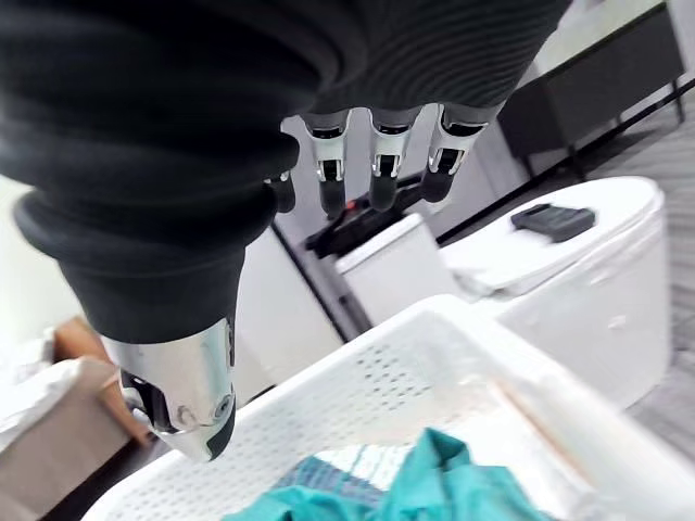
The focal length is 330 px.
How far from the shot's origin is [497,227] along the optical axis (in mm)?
776

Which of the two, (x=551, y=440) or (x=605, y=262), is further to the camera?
(x=605, y=262)

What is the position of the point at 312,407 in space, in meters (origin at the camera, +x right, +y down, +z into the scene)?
(-0.025, 0.127, 0.309)

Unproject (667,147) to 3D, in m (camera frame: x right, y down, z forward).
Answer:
(1.631, -0.627, 1.600)

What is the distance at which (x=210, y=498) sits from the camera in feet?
1.010

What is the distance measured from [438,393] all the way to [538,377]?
0.129 m

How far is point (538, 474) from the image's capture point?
208 mm

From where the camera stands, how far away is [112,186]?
4.4cm

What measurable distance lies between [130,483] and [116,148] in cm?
36.3

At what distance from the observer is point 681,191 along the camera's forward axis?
1.285 metres

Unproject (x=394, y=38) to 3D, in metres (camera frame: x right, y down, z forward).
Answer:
(0.010, -0.043, 0.060)

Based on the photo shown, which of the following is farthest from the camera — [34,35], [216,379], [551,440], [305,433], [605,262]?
[605,262]

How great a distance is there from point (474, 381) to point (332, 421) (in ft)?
0.440

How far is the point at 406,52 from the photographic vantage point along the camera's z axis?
6.5 cm

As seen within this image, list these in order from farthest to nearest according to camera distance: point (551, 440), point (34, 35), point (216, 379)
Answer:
point (551, 440) > point (216, 379) > point (34, 35)

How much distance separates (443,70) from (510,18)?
0.048 feet

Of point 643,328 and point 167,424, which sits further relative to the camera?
point 643,328

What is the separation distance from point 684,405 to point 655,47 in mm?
1778

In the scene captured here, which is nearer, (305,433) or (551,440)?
(551,440)

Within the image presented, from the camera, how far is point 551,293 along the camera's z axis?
23.49 inches

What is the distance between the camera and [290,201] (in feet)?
0.543

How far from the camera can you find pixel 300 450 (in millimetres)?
313

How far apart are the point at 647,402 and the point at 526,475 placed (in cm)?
72.2
